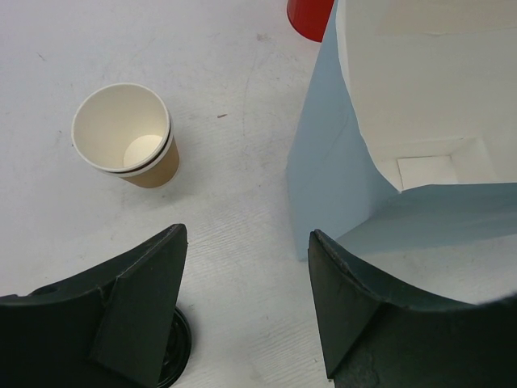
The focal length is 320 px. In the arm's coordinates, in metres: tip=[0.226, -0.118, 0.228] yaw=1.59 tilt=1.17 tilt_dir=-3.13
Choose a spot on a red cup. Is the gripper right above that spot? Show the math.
Red cup: pixel (308, 15)
Spot straight below the gripper: (248, 266)
Offset right in the image ~ 0.069 m
Offset up in the image ~ 0.308 m
Image right, in the arm's axes = (cos(yaw), sin(yaw)) = (cos(1.59), sin(1.59)) = (-0.019, 1.000)
Image up, in the arm's axes = (-sin(yaw), cos(yaw)) = (-1.000, -0.019)
Move = offset right * image right + offset up * image up = 0.069 * (-0.019, 1.000) + 0.308 * (-1.000, -0.019) = (-0.309, 0.063) m
Goal = tip + move = (0.226, -0.118) + (-0.309, 0.063) = (-0.083, -0.055) m
Distance to move = sqrt((-0.309)**2 + 0.063**2) = 0.315 m
Lined up (within 0.02 m)? 0.315 >= 0.02, so no
